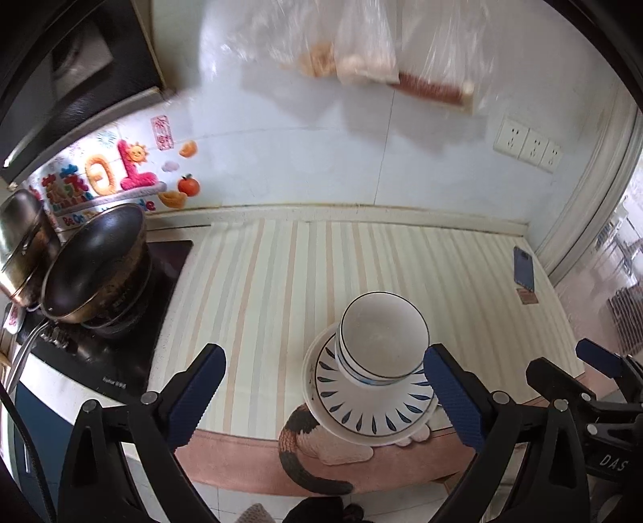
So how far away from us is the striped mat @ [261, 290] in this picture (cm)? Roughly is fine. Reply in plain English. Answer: It's roughly 47 cm from the lens.
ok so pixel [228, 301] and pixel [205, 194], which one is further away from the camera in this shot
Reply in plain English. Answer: That's pixel [205, 194].
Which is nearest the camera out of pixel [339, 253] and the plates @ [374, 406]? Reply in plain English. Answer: The plates @ [374, 406], it seems.
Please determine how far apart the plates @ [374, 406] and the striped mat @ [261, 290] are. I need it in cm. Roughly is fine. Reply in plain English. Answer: Close to 29 cm.
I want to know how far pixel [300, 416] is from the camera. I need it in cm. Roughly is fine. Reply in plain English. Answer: The depth is 33 cm.
